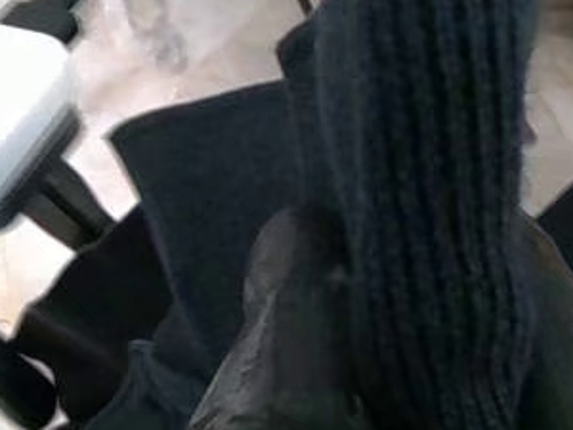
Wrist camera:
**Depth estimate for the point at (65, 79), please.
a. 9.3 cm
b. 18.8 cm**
b

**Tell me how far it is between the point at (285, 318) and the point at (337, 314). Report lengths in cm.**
0.4 cm

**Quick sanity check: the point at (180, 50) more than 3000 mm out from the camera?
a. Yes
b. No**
b

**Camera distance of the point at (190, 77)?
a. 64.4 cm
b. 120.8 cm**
b

